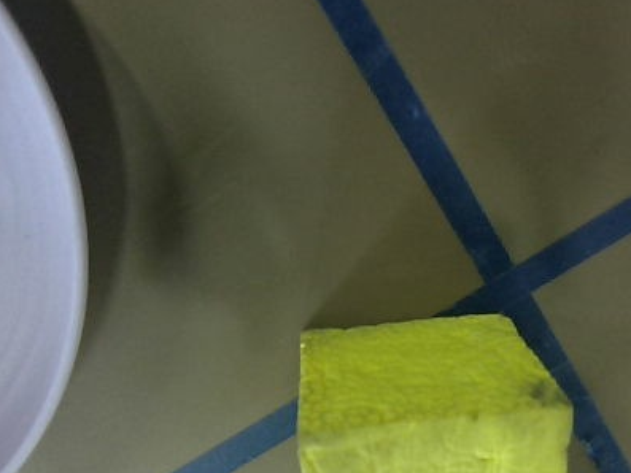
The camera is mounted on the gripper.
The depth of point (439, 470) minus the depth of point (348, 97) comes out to -3.7 cm.
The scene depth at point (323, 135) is 19.7 cm.
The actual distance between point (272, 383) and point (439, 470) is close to 7.0 cm.
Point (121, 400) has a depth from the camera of 21.5 cm.
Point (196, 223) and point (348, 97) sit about 5.3 cm from each other.
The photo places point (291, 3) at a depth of 18.8 cm.
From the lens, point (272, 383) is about 21.5 cm away.
